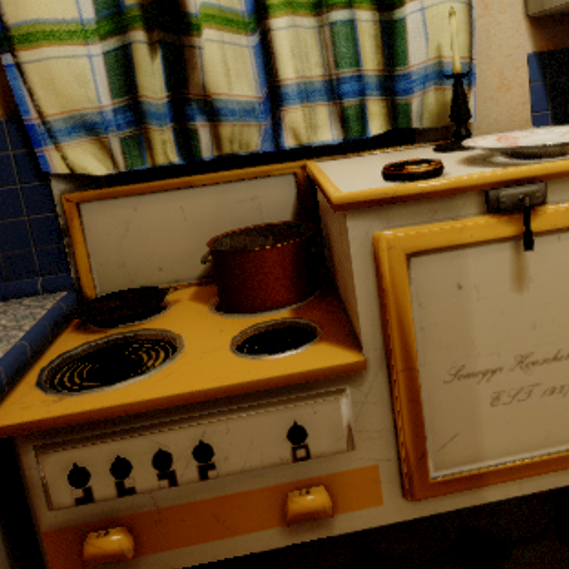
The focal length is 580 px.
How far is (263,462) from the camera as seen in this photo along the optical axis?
3.47ft

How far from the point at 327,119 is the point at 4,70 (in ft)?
2.62

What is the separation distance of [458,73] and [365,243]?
1.92ft

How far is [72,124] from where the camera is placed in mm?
1417

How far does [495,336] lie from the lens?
39.9 inches

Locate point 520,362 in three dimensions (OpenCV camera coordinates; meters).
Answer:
(0.42, 0.13, 1.03)

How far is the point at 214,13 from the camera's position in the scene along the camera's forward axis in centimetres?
133

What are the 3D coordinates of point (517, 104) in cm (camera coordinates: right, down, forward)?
(65, -50, 151)

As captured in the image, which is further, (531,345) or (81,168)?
(81,168)

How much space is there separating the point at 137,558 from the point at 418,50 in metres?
1.22

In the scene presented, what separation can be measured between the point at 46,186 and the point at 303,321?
0.77m

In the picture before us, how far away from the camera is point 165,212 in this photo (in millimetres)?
1516

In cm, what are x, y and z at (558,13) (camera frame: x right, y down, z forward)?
(74, -72, 141)

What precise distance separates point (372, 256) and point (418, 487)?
0.43 meters

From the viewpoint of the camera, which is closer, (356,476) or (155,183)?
(356,476)

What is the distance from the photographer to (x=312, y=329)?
118 cm

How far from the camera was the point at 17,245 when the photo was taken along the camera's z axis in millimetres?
1552

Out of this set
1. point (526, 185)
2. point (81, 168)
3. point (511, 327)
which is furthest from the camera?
point (81, 168)

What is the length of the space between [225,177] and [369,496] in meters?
0.81

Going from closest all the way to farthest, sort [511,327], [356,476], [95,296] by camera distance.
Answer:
1. [511,327]
2. [356,476]
3. [95,296]

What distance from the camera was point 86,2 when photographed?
138 cm

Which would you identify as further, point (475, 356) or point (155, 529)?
point (155, 529)

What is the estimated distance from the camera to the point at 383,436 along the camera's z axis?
107 cm
